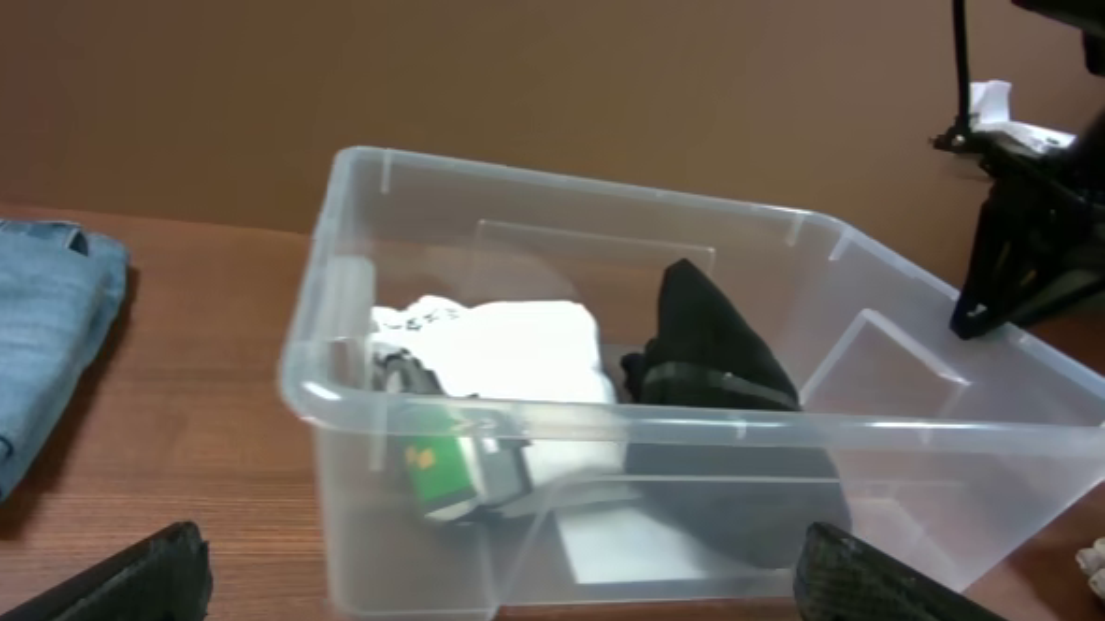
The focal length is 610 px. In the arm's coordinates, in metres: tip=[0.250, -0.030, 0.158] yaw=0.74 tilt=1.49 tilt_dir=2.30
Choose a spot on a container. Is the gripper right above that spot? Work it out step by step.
Container: pixel (978, 446)
Spot straight below the gripper: below the picture
Error right in the picture ≈ 0.188 m
Error up in the picture ≈ 0.110 m
Picture right, in the arm's axes = (cos(yaw), sin(yaw)) = (cos(0.74), sin(0.74)) = (0.738, 0.674)
Picture up, in the arm's axes = (-sin(yaw), cos(yaw)) = (-0.674, 0.738)
Move = error right * picture right + error up * picture up = 0.188 * (0.738, 0.674) + 0.110 * (-0.674, 0.738) = (0.065, 0.208) m
New position = tip + move = (0.250, -0.030) + (0.065, 0.208) = (0.315, 0.178) m
Length of the move = sqrt(0.065^2 + 0.208^2) = 0.218 m
Lined up (within 0.02 m)? 0.218 >= 0.02, so no
